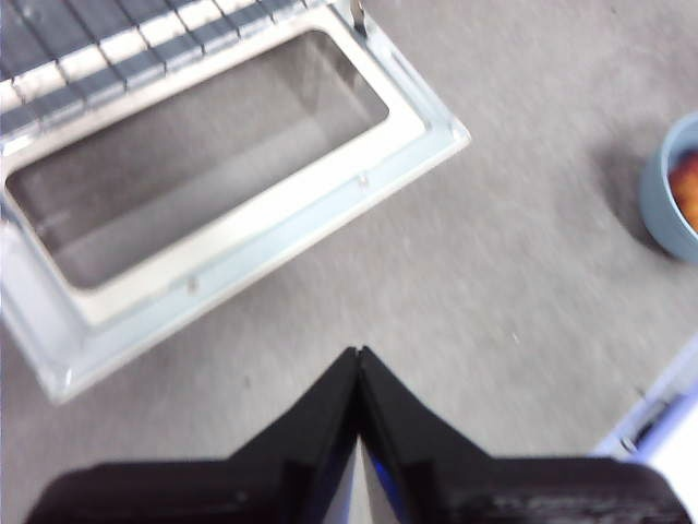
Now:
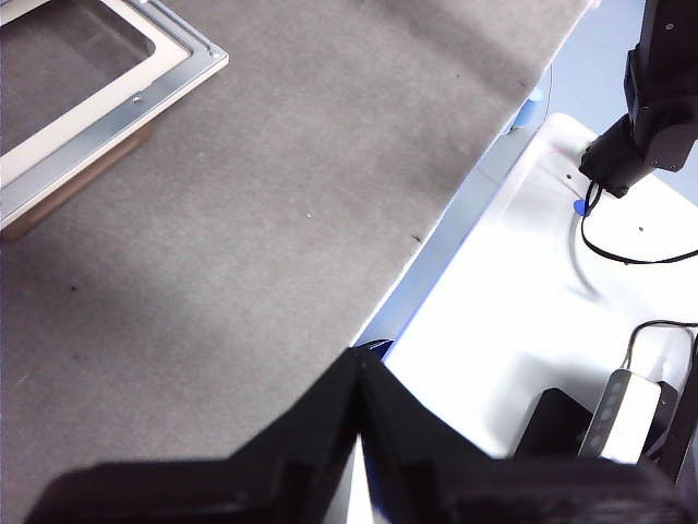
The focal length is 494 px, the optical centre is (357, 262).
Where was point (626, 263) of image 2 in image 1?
out of view
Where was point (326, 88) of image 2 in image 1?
[559, 176]
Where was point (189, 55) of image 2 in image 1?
[425, 130]
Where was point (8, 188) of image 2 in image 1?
[211, 268]
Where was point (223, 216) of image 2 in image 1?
[418, 322]
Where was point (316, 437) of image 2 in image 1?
on the gripper
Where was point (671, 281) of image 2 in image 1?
out of view
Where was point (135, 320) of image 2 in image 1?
hidden
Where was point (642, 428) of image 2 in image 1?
out of view
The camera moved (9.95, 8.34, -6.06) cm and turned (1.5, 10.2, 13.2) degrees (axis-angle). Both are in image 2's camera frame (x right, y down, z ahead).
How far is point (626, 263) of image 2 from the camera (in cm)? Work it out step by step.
Same point in image 1: out of view, so can't triangulate
Depth by eye ≈ 48.7 cm
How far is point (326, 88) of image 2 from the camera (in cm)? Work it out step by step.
Same point in image 1: (559, 176)
Lens distortion: small
With the camera's turn undone = (559, 176) rotated by (-1.5, -10.2, -13.2) degrees = (441, 162)
Parallax in x = 441 − 326 = 115 px
Pixels from centre = 441 − 357 = 84 px
Depth = (focal length × move right − pixels from centre × move ahead) ÷ parallax = (494 × 9.95 − 84 × (-6.06)) ÷ 115 = (4915.3 − (-509.04)) ÷ 115 = 5424.34 ÷ 115 = 47.2 cm
